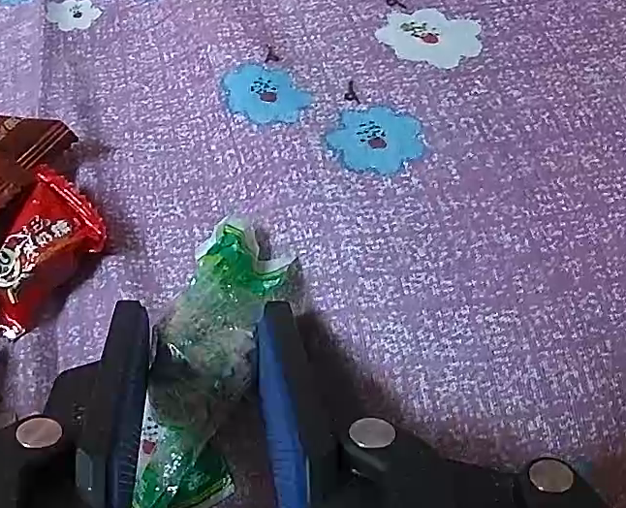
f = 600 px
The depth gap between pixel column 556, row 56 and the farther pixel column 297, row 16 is 2.2 cm.
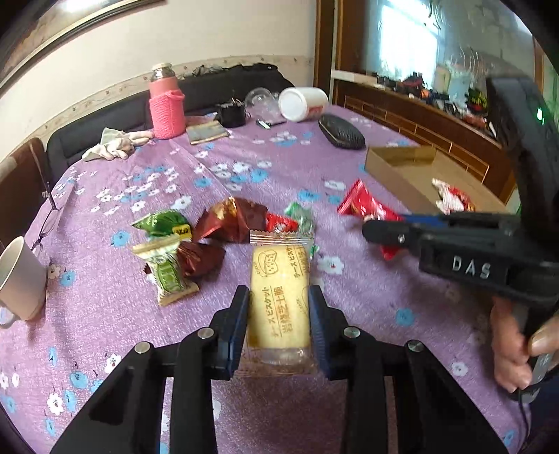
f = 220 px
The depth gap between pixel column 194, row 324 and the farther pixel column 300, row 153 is 20.2 cm.
